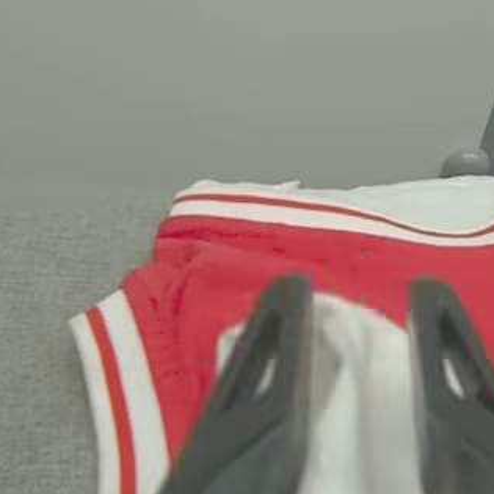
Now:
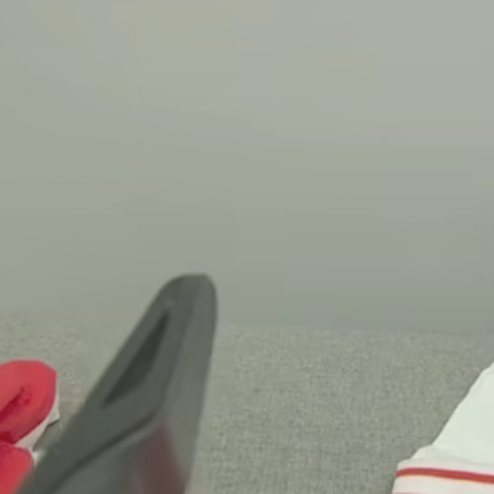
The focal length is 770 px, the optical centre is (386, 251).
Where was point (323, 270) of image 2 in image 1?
[85, 95]
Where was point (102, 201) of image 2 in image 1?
out of view
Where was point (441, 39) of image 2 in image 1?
out of view
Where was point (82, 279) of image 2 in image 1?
out of view
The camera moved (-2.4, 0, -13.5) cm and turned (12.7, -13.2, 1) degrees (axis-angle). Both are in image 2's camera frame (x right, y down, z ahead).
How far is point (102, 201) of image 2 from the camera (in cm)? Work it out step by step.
In image 1: out of view, so can't triangulate
Depth by eye ≈ 68.8 cm
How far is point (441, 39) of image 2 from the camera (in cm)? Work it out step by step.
In image 1: out of view, so can't triangulate
Depth by eye ≈ 62.2 cm
